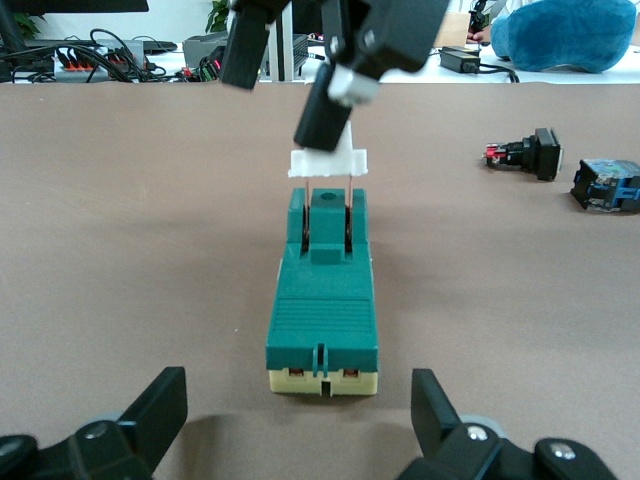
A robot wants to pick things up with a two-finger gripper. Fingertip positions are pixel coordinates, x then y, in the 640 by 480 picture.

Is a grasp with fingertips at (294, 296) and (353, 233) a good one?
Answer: No

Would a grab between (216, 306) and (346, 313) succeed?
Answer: No

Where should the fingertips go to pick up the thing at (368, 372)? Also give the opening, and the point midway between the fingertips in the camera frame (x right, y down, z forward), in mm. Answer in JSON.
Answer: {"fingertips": [[258, 286], [391, 289]], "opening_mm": 65, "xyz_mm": [1, 21, 190]}

